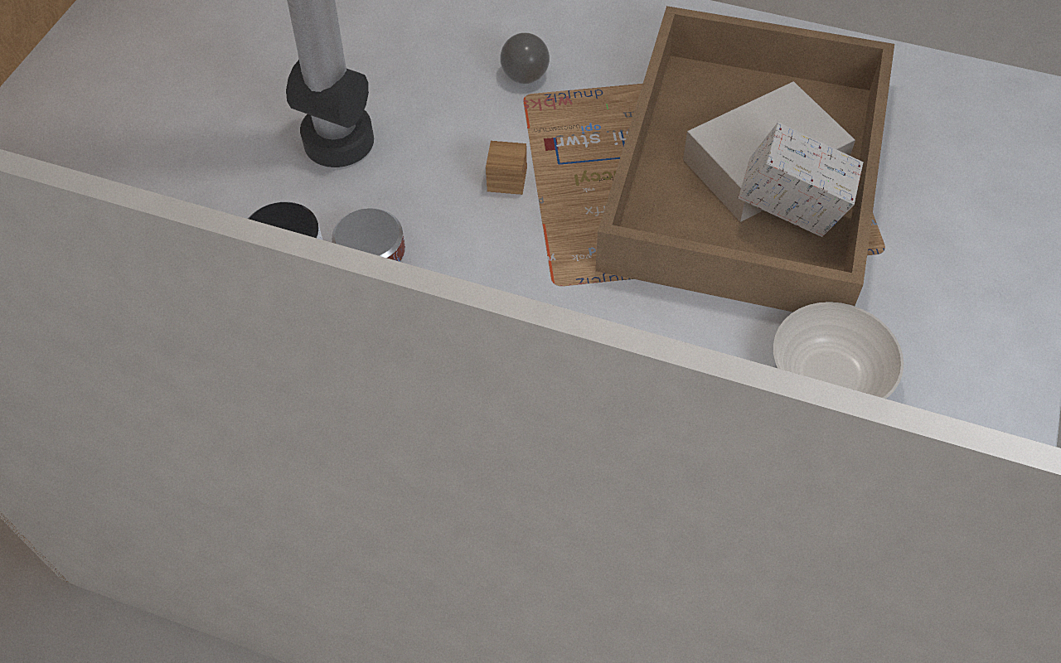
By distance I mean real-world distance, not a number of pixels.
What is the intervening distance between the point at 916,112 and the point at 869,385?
17.69 inches

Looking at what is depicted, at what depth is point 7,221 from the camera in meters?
0.941

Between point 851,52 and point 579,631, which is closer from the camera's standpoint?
point 579,631

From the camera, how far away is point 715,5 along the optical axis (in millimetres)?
1592

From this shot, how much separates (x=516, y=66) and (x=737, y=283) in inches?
17.03

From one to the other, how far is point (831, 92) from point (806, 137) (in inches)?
9.49

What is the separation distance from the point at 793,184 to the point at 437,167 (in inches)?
17.83

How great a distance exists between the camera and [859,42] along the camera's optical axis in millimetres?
1434

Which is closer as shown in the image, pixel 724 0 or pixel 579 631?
pixel 579 631

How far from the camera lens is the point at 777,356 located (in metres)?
1.216

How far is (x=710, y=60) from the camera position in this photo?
4.976 feet

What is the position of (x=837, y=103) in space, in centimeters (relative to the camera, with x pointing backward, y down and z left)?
(-147.4, -30.4, -40.9)

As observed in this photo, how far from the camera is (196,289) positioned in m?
0.923

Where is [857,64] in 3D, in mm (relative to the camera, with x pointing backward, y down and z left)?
(-1457, -352, -431)

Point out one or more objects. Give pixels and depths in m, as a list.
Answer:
- can [371, 233]: 1.321 m
- bowl [840, 348]: 1.256 m

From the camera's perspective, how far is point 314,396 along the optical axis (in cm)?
101.2

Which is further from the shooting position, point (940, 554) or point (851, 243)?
point (851, 243)

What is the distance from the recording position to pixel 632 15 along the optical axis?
5.192ft
